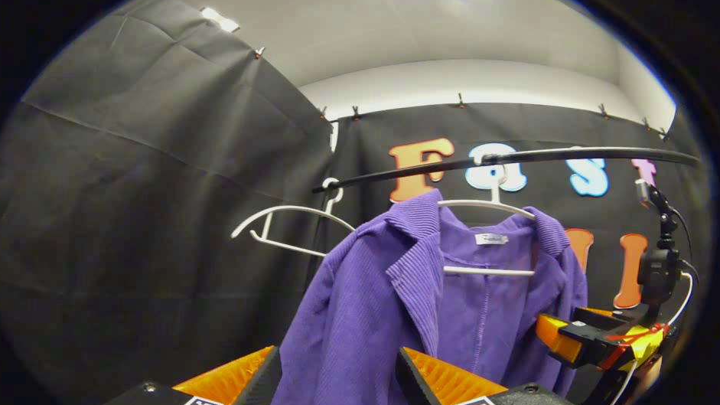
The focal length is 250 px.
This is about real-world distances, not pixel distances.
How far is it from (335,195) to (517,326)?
0.466m

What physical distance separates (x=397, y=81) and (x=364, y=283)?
183.9cm

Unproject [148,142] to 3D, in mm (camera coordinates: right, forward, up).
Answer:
(-501, 408, 194)

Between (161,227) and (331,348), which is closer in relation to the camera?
(331,348)

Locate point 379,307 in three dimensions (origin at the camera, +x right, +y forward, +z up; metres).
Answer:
(0.021, 0.220, -0.116)

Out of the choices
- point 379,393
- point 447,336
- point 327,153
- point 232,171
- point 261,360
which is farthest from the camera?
point 327,153

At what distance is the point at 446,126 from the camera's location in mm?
936

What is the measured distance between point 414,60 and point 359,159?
1.364 metres

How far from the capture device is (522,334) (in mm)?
242

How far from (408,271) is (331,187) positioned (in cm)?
36.5

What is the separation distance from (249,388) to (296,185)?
0.879 m

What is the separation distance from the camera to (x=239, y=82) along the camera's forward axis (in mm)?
685

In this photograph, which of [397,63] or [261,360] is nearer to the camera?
[261,360]

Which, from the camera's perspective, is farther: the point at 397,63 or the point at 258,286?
the point at 397,63

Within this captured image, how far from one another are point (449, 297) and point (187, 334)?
620 mm

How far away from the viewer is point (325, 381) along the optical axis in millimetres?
178

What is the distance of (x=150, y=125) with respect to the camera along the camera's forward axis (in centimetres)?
40.9

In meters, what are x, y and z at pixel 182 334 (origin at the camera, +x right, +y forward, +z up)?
(-0.446, 0.404, -0.359)

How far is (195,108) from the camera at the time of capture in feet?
1.758

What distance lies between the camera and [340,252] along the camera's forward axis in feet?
0.846

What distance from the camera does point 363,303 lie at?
0.224m

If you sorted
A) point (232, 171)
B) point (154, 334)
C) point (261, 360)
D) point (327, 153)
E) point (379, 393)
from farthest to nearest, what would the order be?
point (327, 153) > point (232, 171) > point (154, 334) > point (379, 393) > point (261, 360)

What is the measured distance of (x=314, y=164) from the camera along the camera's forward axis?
102.8cm
